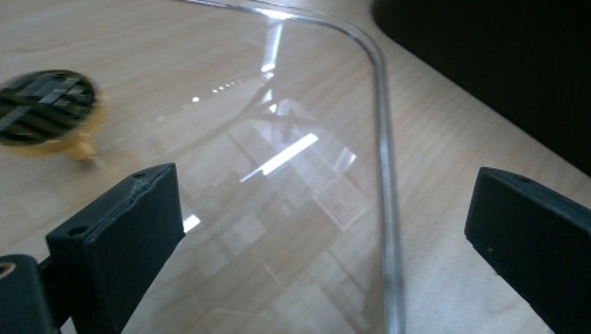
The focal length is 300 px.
<question>whats closer to the camera the surface at (x=572, y=63) or the round knob at (x=45, y=107)</question>
<answer>The round knob at (x=45, y=107).</answer>
<question>Report the depth value at the surface at (x=109, y=27). Roughly is fine. Don't use digits.</question>
<answer>Seven inches.</answer>
<question>In this image, which is closer: the surface at (x=466, y=260) or the surface at (x=535, y=202)?</question>
<answer>The surface at (x=535, y=202).</answer>
<question>Guess how far the surface at (x=471, y=305) is from the lens. Roughly is fine. Don't use digits.</question>
<answer>Four inches.</answer>
<question>Give the depth of the surface at (x=586, y=127) relative to the camera. Roughly is fine. Don't use digits.</question>
<answer>Five inches.</answer>
<question>How far is the surface at (x=425, y=285) from me, looking through this camera? Roughly is fine. Don't use digits.</question>
<answer>Four inches.</answer>
